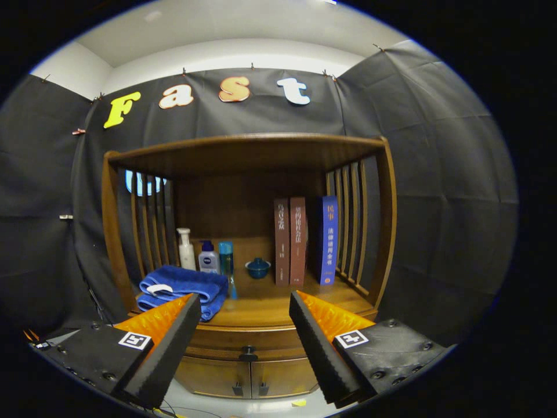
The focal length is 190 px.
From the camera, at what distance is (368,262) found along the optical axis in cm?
87.4

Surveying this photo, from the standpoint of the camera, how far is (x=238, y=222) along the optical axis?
2.064 feet

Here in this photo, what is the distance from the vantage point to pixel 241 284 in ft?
1.59

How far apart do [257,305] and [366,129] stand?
1.17 m

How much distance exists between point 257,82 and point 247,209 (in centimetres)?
105.4

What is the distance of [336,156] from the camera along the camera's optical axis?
0.41 m

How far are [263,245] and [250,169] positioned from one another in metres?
0.29

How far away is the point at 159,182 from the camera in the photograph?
496mm

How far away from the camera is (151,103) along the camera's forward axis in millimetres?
861

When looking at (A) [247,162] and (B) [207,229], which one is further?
(B) [207,229]

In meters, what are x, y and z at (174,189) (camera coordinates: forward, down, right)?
(0.588, -0.082, -0.358)

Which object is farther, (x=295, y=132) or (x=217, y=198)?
(x=295, y=132)

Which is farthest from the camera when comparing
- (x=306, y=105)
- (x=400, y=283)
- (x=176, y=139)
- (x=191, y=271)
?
(x=306, y=105)

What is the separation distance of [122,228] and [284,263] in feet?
3.22

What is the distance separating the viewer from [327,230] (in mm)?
470

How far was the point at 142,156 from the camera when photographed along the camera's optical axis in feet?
0.90

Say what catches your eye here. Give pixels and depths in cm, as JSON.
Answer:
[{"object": "small dark knob", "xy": [248, 350], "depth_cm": 26.4}, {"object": "small blue lidded pot", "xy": [257, 267], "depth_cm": 51.7}, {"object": "white pump bottle", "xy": [187, 249], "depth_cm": 48.6}, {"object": "small white bottle", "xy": [208, 258], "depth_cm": 51.3}]

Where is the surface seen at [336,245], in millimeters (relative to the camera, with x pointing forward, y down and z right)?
(469, 106, 152)
